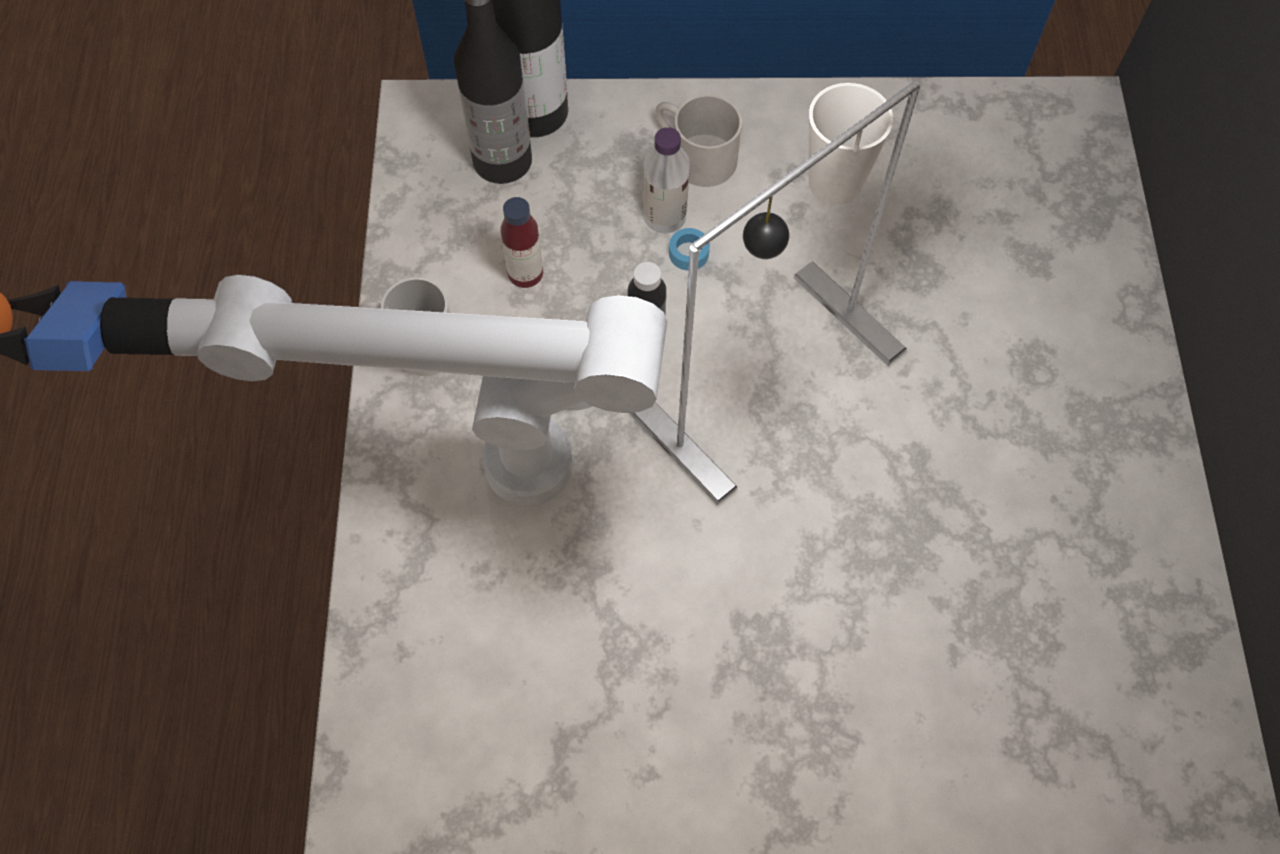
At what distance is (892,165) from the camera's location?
1.26m

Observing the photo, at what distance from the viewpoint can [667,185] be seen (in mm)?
1489

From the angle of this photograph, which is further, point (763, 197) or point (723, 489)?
point (723, 489)

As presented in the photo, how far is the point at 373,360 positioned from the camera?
124.1 cm

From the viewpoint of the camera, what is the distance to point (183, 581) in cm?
224.1

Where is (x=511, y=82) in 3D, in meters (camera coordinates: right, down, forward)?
(-0.147, -0.393, 1.457)

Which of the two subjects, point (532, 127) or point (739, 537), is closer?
point (739, 537)

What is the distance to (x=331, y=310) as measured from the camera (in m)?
1.26

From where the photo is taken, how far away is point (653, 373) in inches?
45.24

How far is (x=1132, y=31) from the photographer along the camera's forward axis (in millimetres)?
2789

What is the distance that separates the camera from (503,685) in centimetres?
133.4

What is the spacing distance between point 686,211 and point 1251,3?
0.65 meters

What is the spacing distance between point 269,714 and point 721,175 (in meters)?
1.21

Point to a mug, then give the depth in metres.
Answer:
(706,129), 1.629 metres

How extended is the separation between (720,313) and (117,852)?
4.411 ft

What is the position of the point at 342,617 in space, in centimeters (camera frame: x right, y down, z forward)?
(-31.8, 20.4, 136.5)

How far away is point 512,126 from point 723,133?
279mm

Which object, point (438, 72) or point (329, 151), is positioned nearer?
point (438, 72)
